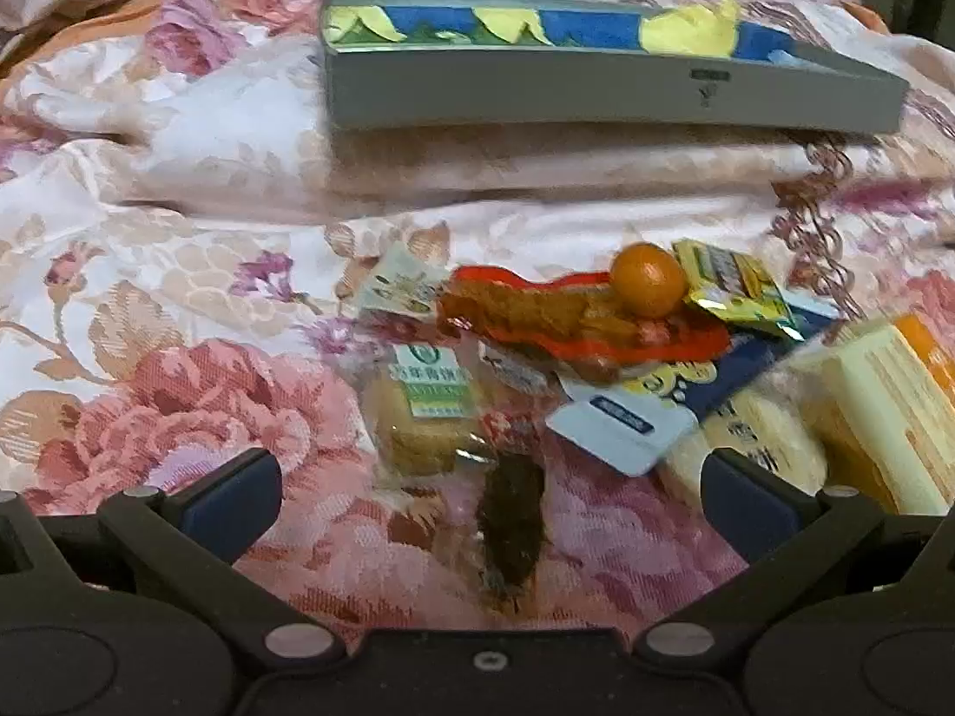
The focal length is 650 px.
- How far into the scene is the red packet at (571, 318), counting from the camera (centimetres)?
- 28.3 centimetres.
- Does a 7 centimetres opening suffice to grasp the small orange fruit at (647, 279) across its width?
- Yes.
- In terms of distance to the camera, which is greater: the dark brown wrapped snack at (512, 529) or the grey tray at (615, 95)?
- The grey tray.
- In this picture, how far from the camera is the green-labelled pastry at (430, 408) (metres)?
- 0.234 metres.
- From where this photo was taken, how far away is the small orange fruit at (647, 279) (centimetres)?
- 28.3 centimetres.
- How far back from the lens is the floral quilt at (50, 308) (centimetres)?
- 24.5 centimetres.
